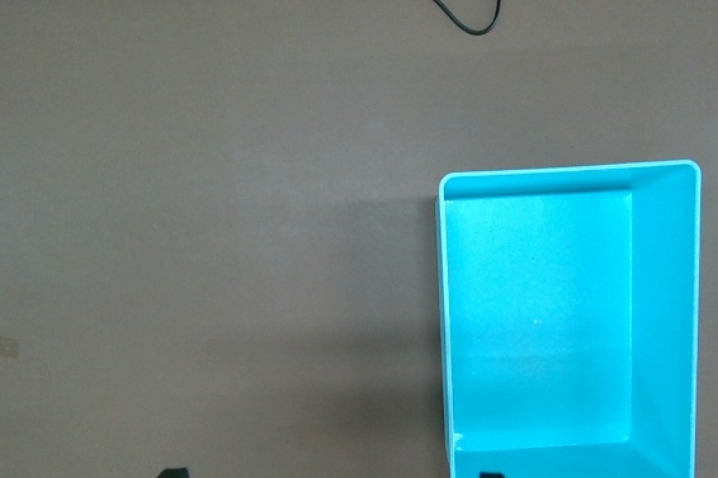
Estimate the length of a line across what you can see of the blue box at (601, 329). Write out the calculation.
True span ≈ 24.2 cm
Endpoints: (441, 336), (696, 326)
Apparent span = sqrt((696 - 441)^2 + (336 - 326)^2) = 255 px
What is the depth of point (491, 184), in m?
0.493
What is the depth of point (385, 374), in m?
0.574
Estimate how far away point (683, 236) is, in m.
0.467
